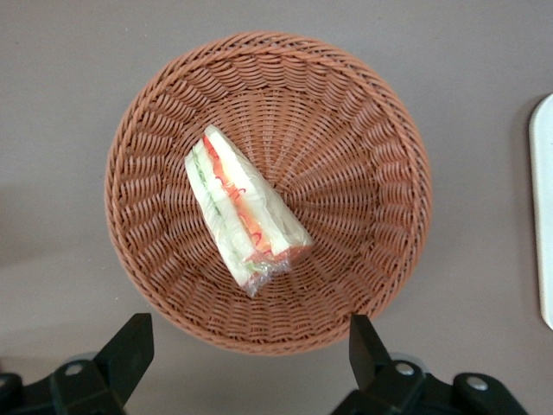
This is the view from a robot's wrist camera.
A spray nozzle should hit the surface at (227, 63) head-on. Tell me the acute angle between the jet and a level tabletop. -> Approximately 23°.
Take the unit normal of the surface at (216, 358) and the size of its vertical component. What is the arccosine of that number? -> Approximately 0°.
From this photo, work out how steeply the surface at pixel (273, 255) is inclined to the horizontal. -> Approximately 14°.
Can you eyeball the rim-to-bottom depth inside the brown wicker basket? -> Approximately 46 millimeters.
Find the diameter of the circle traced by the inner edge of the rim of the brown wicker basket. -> Approximately 273 millimeters.
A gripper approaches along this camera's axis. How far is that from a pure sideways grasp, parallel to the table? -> Approximately 79°.
